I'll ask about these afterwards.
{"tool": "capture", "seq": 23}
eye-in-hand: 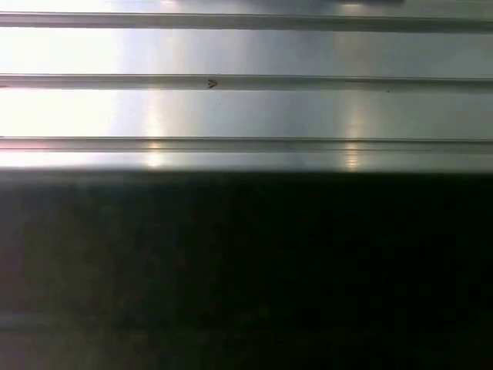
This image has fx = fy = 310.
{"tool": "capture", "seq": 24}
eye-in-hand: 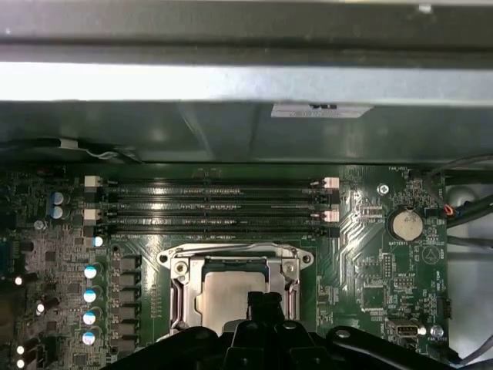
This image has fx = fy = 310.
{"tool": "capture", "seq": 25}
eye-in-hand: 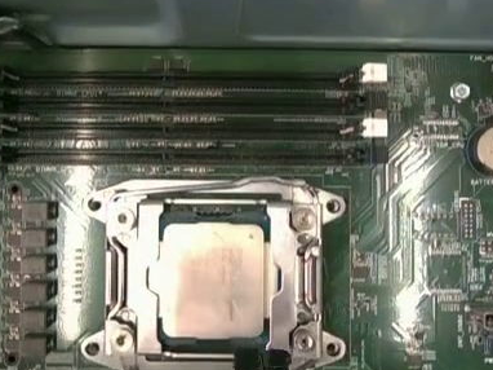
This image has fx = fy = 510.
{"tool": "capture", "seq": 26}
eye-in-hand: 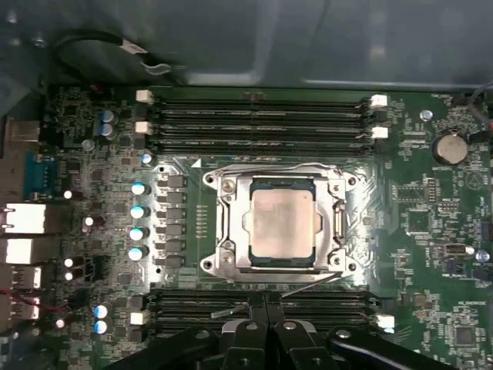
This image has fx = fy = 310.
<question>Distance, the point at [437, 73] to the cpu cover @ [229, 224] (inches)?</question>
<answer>6.3 inches</answer>
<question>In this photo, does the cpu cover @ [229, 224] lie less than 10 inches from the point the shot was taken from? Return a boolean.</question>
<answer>True</answer>
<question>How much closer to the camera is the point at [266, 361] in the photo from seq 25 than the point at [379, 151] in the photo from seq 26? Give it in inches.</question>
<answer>1.5 inches</answer>
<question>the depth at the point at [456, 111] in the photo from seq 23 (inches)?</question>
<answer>7.8 inches</answer>
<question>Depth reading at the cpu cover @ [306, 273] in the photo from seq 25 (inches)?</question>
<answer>7.8 inches</answer>
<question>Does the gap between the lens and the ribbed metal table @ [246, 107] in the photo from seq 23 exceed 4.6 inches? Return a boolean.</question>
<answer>True</answer>
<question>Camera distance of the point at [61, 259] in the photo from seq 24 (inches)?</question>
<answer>7.8 inches</answer>
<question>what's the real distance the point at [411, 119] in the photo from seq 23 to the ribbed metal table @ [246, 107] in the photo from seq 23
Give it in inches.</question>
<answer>4.3 inches</answer>
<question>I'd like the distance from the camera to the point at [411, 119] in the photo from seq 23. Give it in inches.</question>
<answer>7.8 inches</answer>
